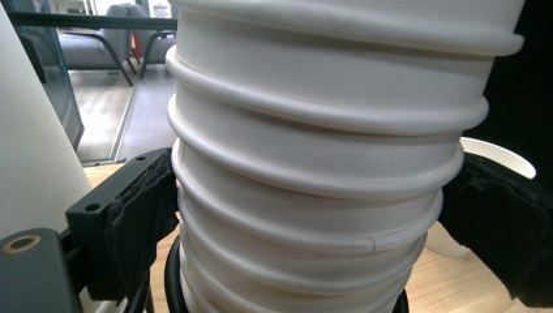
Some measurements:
(1) Say the depth of point (226, 268).
Solution: 6.7 centimeters.
(2) Does the camera see point (73, 235) at a greater distance than point (162, 99)? (yes/no)
Solution: No.
(3) Please determine whether point (108, 298) is closer to the camera than point (475, 144). (yes/no)
Solution: Yes.
(4) Estimate the true distance between point (108, 298) and point (73, 235).
Solution: 1.7 centimeters.
(5) Point (128, 108) vs point (485, 196): is the first one farther from the camera? (yes/no)
Solution: Yes.
